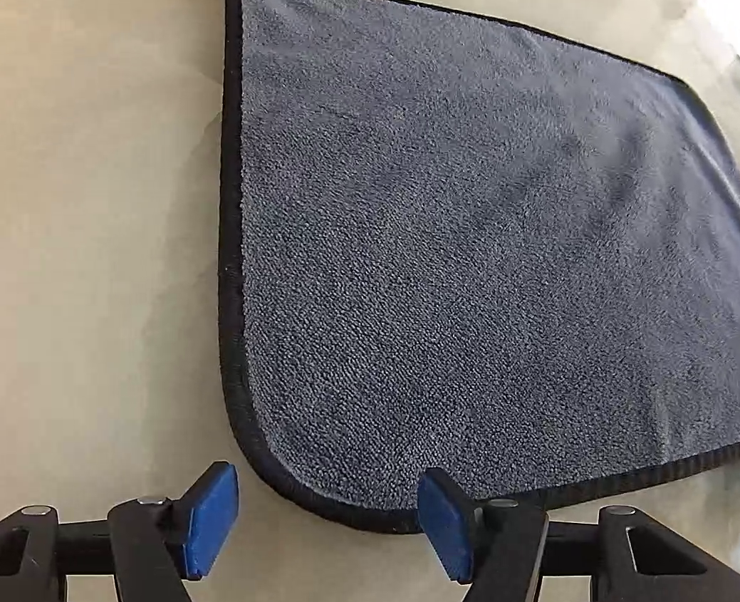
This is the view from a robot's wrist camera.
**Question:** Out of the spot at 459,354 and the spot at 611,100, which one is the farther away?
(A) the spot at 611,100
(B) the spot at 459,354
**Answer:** (A)

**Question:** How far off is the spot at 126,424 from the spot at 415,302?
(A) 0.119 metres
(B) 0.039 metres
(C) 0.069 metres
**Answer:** (A)

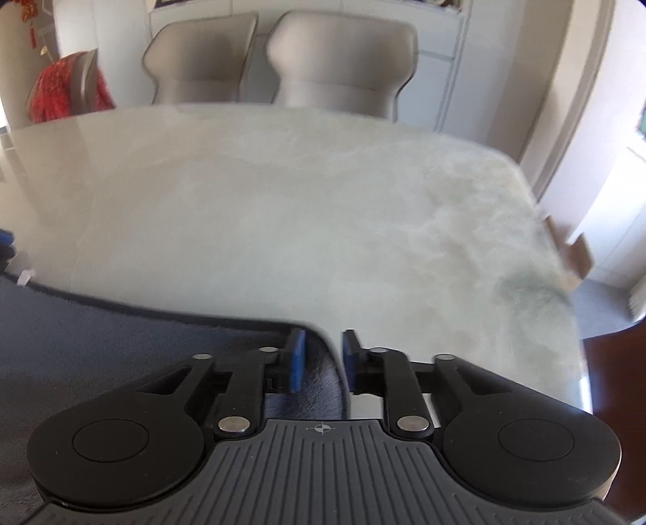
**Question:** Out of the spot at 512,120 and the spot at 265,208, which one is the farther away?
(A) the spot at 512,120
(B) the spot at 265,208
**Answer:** (A)

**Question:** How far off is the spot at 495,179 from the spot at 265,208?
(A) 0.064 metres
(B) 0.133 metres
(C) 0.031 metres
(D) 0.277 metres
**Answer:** (D)

